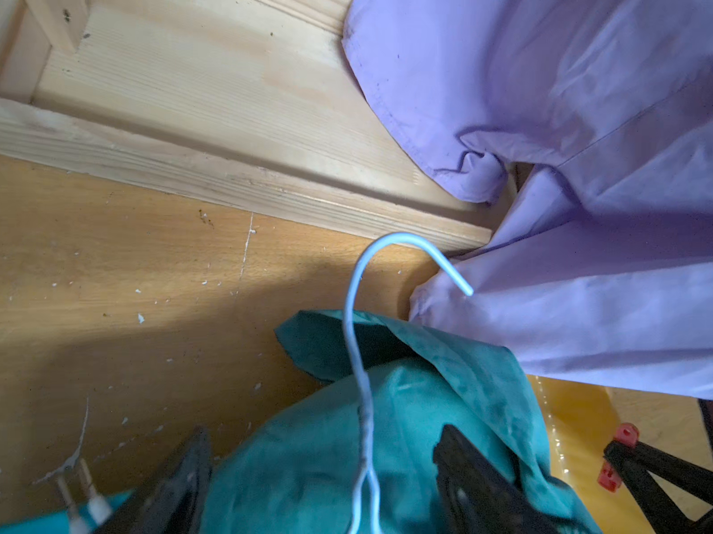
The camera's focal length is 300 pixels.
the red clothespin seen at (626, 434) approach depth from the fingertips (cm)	11
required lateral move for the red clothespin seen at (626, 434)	right
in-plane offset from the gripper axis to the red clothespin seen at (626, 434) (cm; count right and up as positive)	27, -15
